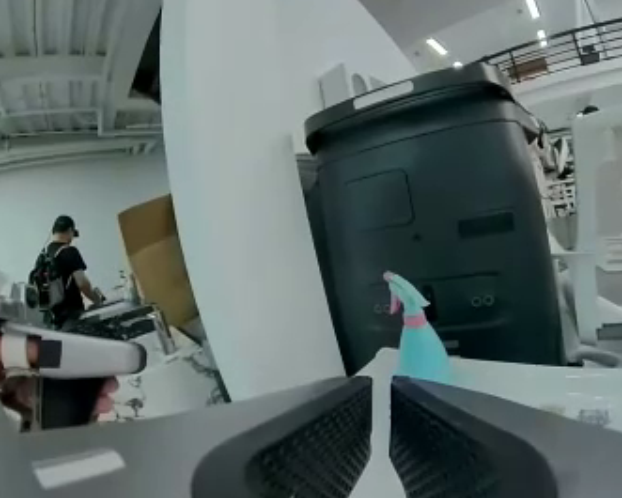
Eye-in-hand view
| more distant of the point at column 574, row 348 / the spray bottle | the point at column 574, row 348 |
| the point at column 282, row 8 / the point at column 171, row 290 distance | 2.04 m |
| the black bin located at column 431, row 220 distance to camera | 0.55 m |
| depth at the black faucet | not in the image |
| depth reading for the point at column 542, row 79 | 3.38 m |
